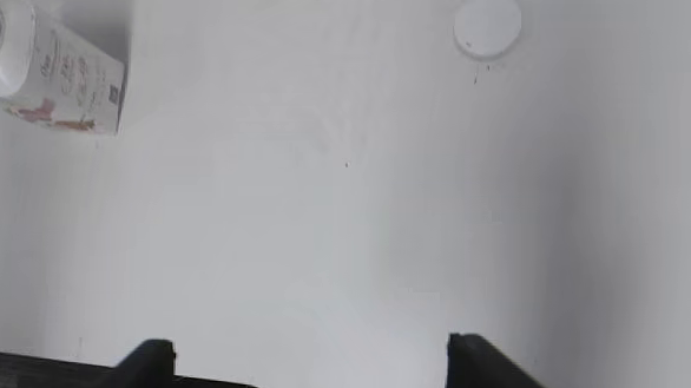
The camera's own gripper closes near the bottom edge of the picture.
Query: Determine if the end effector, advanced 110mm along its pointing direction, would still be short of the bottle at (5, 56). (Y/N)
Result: Y
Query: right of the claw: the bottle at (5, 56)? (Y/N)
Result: N
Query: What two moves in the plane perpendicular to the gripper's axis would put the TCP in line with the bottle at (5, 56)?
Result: left by 159mm, up by 43mm
